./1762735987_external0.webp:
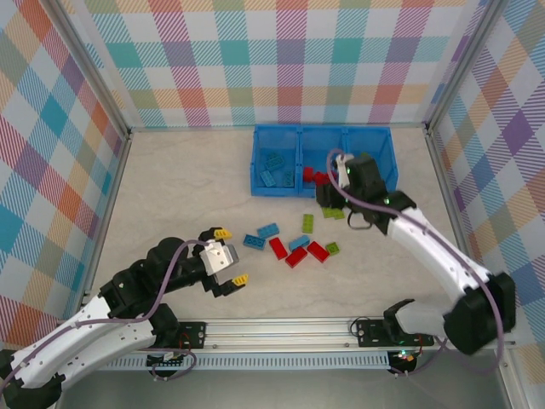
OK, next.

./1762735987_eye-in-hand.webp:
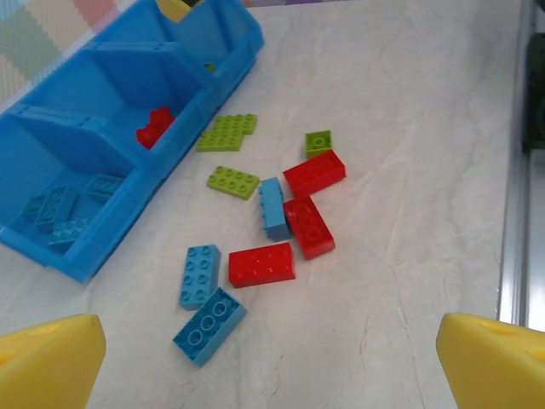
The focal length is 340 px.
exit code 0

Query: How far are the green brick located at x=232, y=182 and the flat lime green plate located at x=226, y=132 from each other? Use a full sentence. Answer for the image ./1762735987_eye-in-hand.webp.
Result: The 3D distance between the green brick located at x=232, y=182 and the flat lime green plate located at x=226, y=132 comes to 0.097 meters.
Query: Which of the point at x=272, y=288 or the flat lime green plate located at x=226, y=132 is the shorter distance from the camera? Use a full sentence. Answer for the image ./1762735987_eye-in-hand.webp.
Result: Comparing the point at x=272, y=288 with the flat lime green plate located at x=226, y=132, the nearer to the camera is the point at x=272, y=288.
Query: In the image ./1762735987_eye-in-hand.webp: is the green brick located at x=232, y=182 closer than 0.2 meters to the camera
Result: no
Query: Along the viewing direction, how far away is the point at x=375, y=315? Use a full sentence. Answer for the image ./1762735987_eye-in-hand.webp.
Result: Seen from the camera, the point at x=375, y=315 lies at a depth of 0.289 meters.
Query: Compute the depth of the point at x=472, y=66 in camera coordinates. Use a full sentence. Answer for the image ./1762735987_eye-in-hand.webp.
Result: The distance between the camera and the point at x=472, y=66 comes out to 0.439 meters.
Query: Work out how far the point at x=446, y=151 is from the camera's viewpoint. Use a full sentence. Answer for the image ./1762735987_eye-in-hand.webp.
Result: Judging by eye, the point at x=446, y=151 is 0.370 meters from the camera.
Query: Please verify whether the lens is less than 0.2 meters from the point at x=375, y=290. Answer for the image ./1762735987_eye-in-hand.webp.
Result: no
